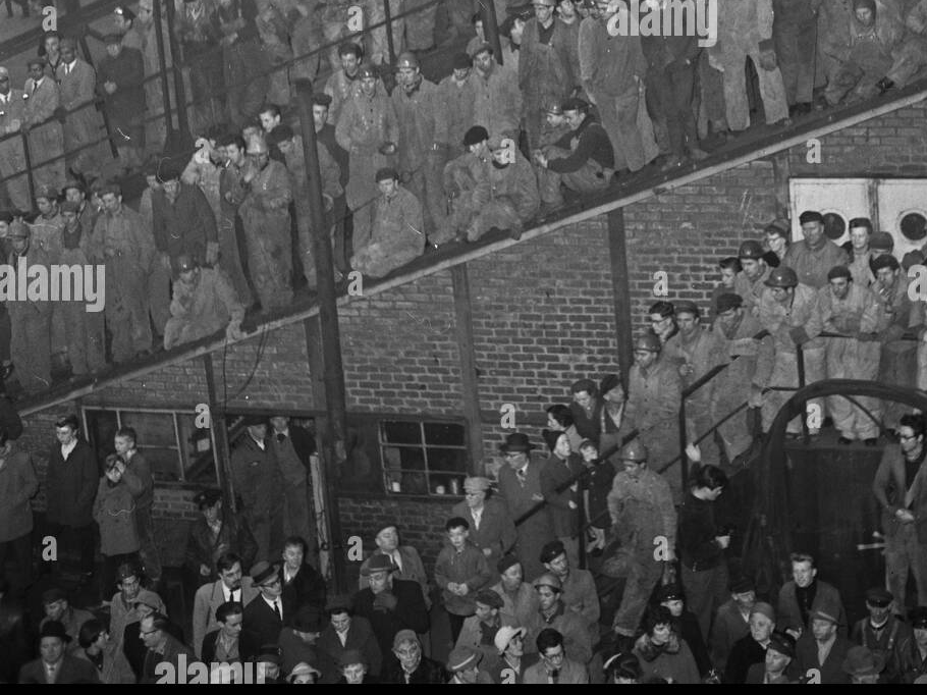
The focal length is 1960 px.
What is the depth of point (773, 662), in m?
9.391
